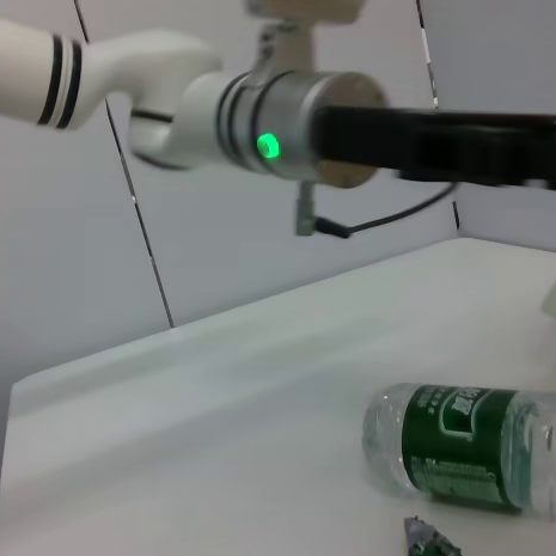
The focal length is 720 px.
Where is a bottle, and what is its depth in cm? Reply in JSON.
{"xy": [489, 459], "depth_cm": 35.8}
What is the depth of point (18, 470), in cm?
58.9
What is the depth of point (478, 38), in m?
0.81
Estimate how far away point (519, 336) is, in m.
0.60
